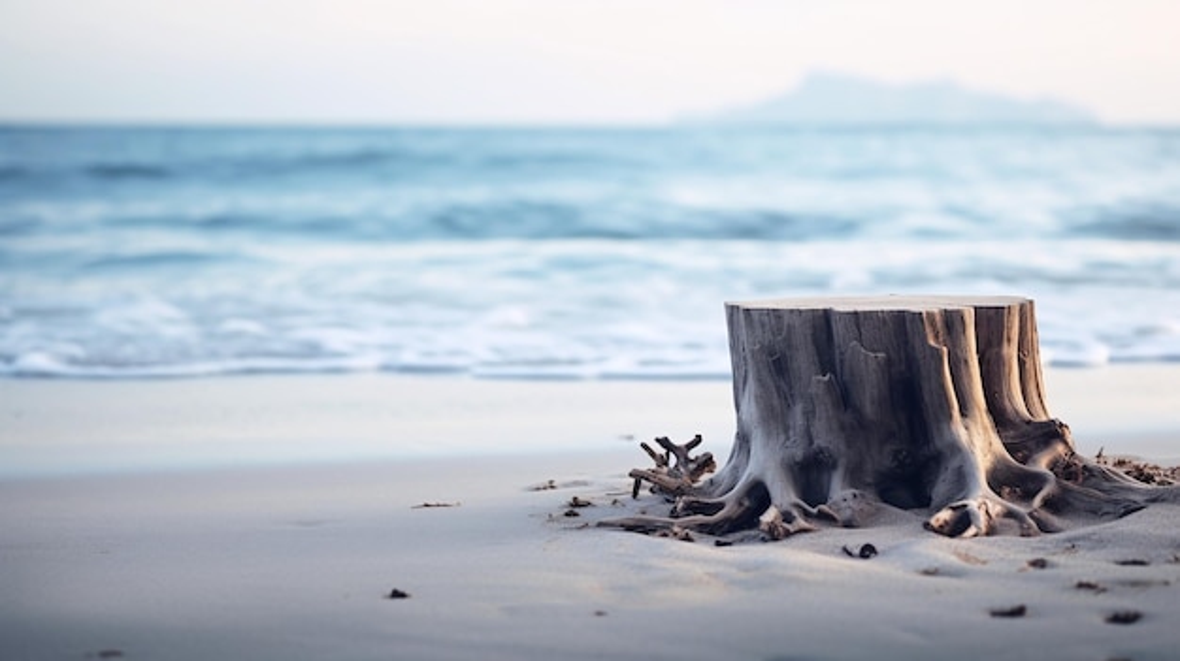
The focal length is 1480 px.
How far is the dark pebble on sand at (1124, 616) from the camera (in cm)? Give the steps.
Edges: (1105, 617), (1143, 617)
Actual span ≈ 9.5 cm
Apparent span = 1143 - 1105 = 38 px
Depth = focal length × actual span / apparent span = 1480 × 9.5 / 38 = 370.0 cm
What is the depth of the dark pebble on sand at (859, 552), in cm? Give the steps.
Edges: (842, 553), (878, 550)
Actual span ≈ 10.5 cm
Apparent span = √((878 - 842)² + (553 - 550)²) = 36 px
Depth = focal length × actual span / apparent span = 1480 × 10.5 / 36 = 431.7 cm
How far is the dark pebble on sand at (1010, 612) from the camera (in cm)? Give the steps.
Edges: (988, 615), (1027, 609)
Actual span ≈ 10.0 cm
Apparent span = √((1027 - 988)² + (615 - 609)²) = 39 px
Depth = focal length × actual span / apparent span = 1480 × 10.0 / 39 = 379.5 cm
